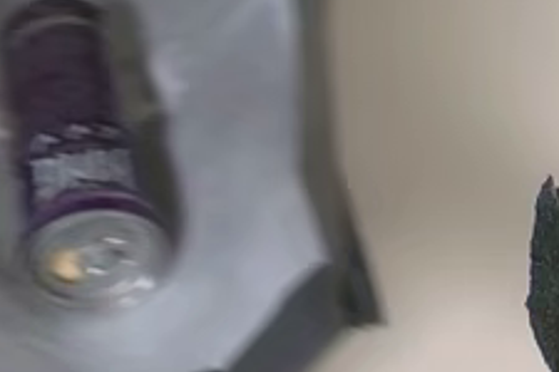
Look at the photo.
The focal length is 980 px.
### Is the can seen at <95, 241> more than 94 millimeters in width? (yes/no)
No.

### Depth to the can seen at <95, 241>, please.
~363 millimeters.

